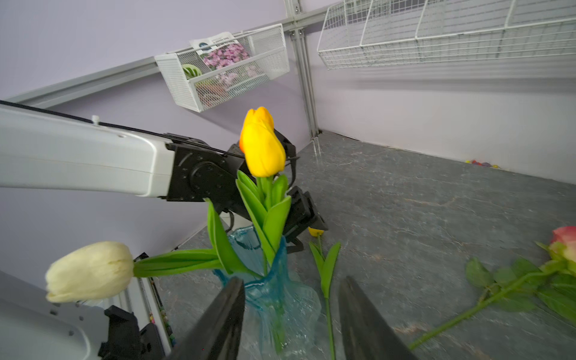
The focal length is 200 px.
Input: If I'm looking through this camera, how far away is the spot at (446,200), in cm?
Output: About 46.0 cm.
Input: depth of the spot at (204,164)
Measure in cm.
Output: Somewhere near 19.9 cm.
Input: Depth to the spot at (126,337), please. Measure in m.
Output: Looks like 0.271 m.
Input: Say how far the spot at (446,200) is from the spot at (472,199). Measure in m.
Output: Roughly 0.048 m in a straight line.
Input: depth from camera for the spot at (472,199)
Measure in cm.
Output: Depth: 44.4 cm.
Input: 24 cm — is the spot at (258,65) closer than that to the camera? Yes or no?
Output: No.
